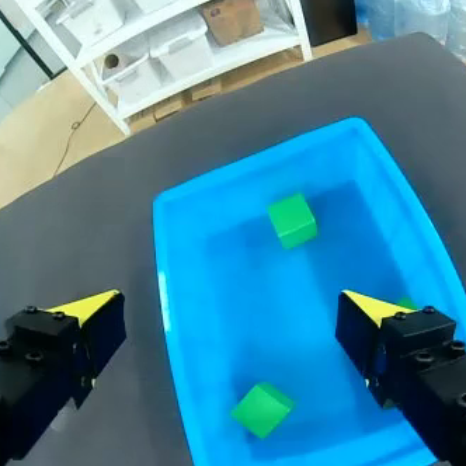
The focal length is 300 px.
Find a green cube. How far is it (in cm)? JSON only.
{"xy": [292, 216], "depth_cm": 21.7}
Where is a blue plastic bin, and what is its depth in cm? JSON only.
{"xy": [249, 303], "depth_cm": 22.1}
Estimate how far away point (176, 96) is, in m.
1.579
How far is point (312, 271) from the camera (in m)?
0.219
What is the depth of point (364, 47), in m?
0.344
